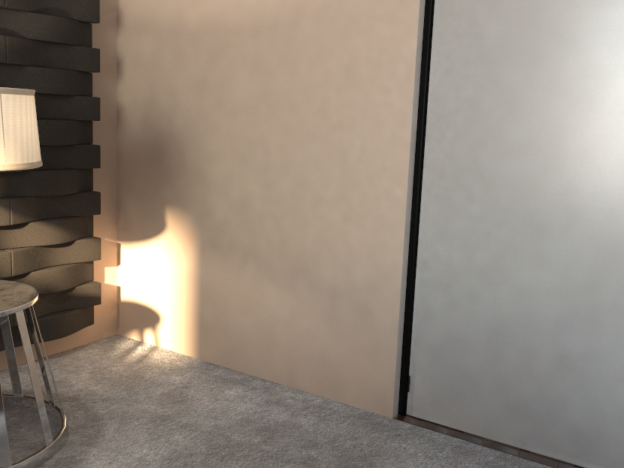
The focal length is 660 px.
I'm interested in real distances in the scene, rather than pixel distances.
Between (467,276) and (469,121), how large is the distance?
0.53 meters

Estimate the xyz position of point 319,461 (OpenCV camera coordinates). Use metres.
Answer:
(0.02, 0.72, 2.12)

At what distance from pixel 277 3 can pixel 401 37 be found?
1.79 feet

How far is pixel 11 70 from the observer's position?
8.49 ft

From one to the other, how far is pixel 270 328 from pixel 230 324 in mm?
210

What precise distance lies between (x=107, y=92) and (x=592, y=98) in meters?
2.06

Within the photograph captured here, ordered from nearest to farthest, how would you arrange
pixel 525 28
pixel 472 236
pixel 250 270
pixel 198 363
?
pixel 525 28 → pixel 472 236 → pixel 250 270 → pixel 198 363

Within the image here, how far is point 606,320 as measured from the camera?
1.98 metres

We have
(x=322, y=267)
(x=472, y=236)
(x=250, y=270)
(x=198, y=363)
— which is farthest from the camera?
(x=198, y=363)

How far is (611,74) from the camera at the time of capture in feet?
6.17

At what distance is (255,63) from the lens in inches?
102

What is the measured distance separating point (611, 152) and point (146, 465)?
1700mm

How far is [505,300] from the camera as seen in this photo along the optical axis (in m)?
2.17

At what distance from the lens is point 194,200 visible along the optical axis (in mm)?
2859

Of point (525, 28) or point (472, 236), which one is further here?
point (472, 236)

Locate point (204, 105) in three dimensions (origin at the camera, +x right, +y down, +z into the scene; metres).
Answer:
(-0.43, -0.53, 2.76)

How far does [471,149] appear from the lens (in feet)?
7.12

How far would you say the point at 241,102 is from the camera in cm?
265

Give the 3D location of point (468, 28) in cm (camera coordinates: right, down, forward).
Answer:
(52, -68, 212)

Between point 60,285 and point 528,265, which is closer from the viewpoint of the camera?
point 528,265

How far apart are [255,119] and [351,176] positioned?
49 centimetres

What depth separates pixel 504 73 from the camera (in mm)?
2071

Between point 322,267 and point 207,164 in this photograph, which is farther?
point 207,164
